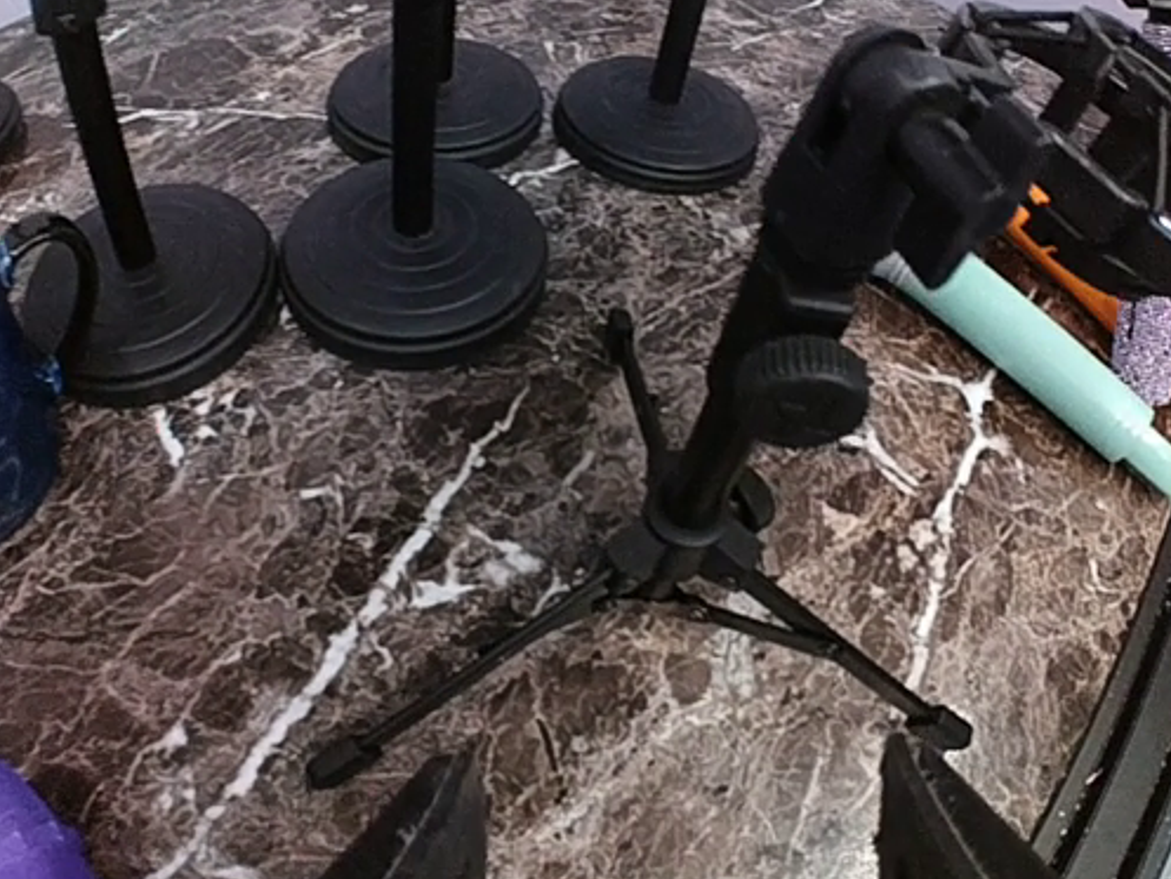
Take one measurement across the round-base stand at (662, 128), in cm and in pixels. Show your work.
Actual size ≈ 10.4 cm
Edge pixels: (556, 103), (755, 150)
Apparent size = √((755 - 556)² + (150 - 103)²) = 204 px
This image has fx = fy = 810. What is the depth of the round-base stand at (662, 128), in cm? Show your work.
Distance from the camera = focal length · actual size / apparent size = 810 · 10.4 / 204 = 41.3 cm
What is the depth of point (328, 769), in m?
0.191
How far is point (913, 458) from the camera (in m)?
0.314
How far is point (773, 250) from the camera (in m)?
0.126
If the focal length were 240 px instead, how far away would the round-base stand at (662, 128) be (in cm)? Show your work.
Distance from the camera = focal length · actual size / apparent size = 240 · 10.4 / 204 = 12.2 cm
